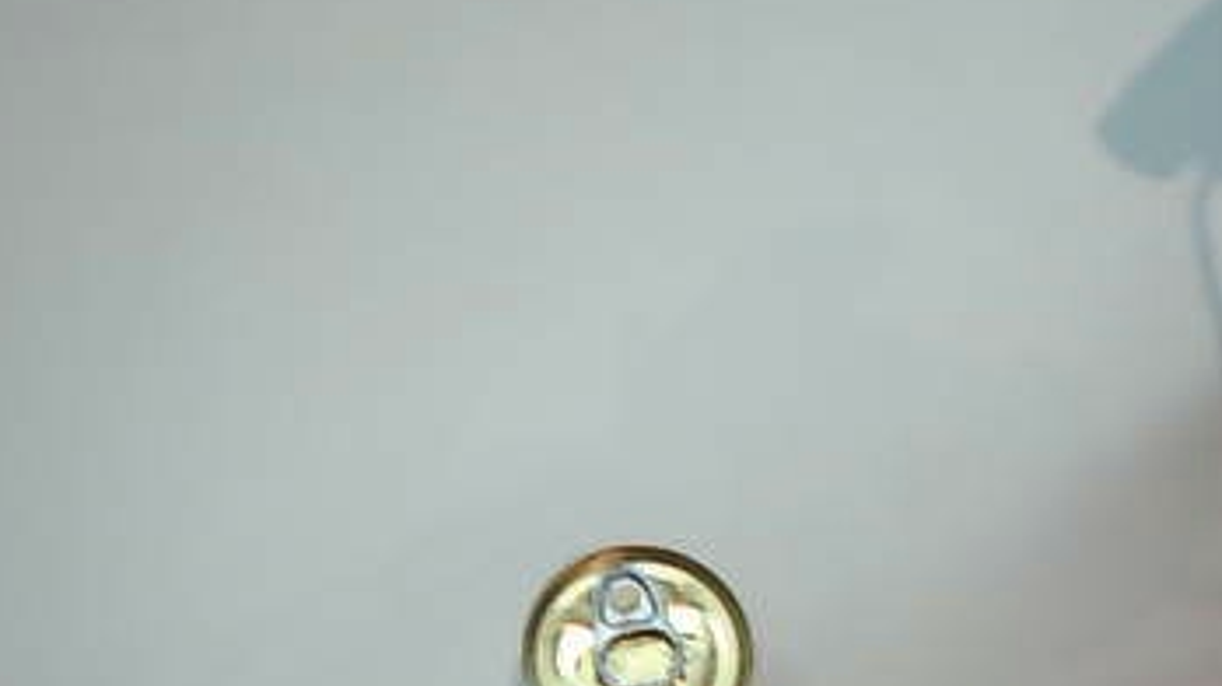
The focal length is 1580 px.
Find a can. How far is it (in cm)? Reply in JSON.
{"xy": [639, 638], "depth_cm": 34.2}
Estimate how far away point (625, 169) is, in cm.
49.8
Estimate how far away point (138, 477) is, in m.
0.453
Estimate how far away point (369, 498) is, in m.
0.443
